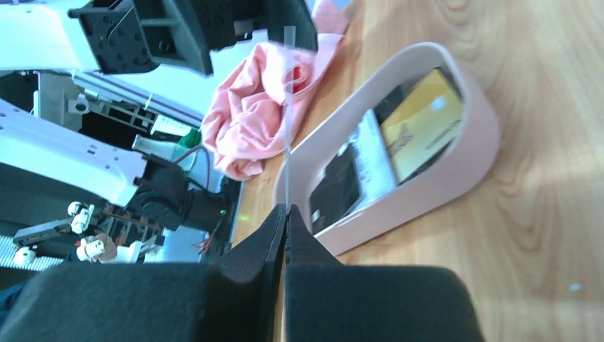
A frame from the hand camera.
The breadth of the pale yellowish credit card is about 5.4cm.
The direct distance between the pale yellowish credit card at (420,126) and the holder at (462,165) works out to 4.3cm.
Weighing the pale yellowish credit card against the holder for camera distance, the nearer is the holder.
